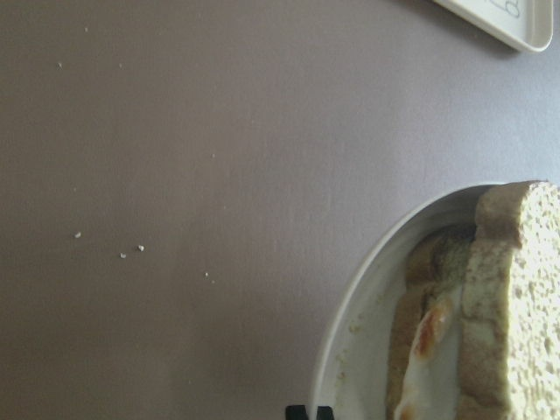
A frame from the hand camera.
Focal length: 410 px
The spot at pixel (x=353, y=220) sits 10 in from the camera.
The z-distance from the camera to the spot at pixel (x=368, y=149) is 10 in.
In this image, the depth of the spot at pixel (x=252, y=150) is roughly 9 in.
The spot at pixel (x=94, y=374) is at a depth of 7 in.
